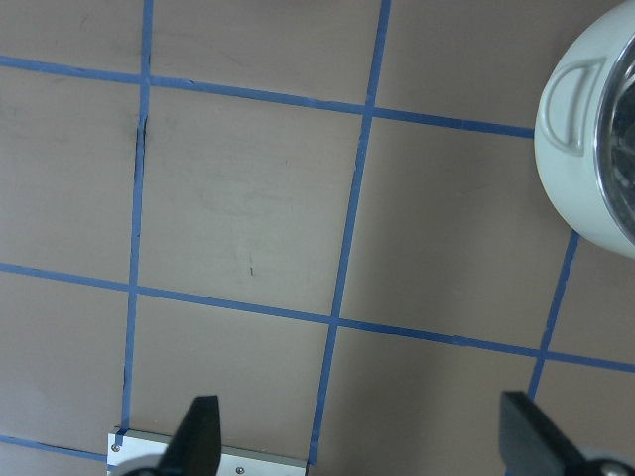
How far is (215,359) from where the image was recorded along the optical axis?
1.800 ft

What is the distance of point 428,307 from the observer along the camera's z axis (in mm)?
517

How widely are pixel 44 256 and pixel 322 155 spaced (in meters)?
0.346

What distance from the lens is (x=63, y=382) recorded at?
0.570 meters

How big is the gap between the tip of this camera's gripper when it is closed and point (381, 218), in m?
0.350

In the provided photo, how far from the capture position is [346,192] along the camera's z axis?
0.494 m

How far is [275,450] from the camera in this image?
57.1 cm

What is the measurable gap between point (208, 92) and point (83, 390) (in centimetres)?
39.6

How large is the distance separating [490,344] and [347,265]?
187mm

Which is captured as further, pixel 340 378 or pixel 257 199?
pixel 340 378

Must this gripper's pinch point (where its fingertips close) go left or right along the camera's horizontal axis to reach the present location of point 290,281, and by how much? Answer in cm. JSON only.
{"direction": "left", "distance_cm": 4.8}

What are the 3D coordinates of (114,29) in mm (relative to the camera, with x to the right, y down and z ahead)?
(-214, -215, 473)

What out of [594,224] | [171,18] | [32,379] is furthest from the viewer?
[32,379]

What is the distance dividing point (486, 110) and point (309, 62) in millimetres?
187

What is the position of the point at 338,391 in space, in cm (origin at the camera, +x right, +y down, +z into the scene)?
(2.0, 18.4, 54.7)

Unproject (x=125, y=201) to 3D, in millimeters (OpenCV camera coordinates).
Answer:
(-219, -40, 513)

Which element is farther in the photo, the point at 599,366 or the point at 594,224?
the point at 599,366

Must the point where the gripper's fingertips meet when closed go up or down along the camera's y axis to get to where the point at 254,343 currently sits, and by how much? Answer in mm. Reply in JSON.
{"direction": "down", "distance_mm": 67}

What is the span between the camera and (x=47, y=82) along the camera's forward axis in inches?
19.27

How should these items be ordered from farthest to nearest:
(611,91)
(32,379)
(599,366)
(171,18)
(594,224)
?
(32,379)
(599,366)
(171,18)
(594,224)
(611,91)

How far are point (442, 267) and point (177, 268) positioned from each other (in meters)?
0.299

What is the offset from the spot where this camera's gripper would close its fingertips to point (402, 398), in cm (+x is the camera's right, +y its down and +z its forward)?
(8.3, 13.2, 38.3)

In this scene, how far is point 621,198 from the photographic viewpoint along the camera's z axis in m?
0.363

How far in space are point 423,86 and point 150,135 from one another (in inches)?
11.51

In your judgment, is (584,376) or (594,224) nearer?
(594,224)

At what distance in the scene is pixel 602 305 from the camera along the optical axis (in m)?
0.505

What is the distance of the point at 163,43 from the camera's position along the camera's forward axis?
0.473 metres
